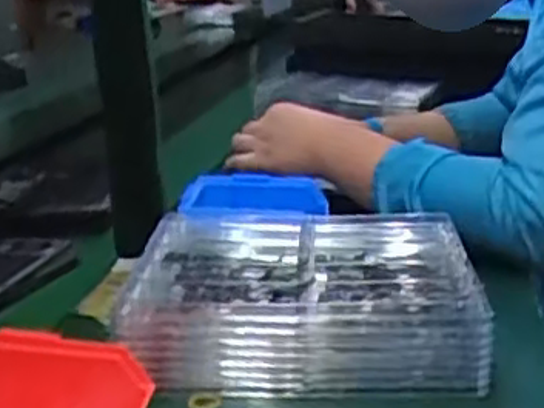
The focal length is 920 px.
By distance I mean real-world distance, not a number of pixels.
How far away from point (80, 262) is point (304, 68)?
83.2 cm

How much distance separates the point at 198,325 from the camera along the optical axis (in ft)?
2.06

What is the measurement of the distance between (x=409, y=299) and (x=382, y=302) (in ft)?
0.07

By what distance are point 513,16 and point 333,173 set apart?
2.793 feet

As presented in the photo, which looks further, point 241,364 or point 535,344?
point 535,344

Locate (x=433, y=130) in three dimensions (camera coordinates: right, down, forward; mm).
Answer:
(234, -107, 1321)

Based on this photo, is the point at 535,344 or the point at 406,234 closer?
the point at 406,234

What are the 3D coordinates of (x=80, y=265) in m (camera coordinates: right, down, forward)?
(-0.184, 0.059, 0.907)

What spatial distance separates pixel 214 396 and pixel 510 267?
0.40 meters

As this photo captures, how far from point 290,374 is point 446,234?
248 millimetres

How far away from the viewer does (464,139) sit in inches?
51.63

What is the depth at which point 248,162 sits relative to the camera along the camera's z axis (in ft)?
3.74

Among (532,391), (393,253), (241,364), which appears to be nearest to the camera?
(241,364)

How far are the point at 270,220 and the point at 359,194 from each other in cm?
28.9

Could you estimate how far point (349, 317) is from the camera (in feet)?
2.07

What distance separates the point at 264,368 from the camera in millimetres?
634

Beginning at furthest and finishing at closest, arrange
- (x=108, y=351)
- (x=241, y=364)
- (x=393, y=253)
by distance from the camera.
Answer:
(x=393, y=253)
(x=241, y=364)
(x=108, y=351)

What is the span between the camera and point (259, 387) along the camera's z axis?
0.64 m

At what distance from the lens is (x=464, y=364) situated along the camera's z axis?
63.7 cm

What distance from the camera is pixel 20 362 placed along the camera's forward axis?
1.884 ft

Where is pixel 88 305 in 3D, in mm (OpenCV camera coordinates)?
(-154, 86, 792)

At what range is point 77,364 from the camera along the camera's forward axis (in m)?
0.57

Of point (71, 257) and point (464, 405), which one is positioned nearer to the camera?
point (464, 405)
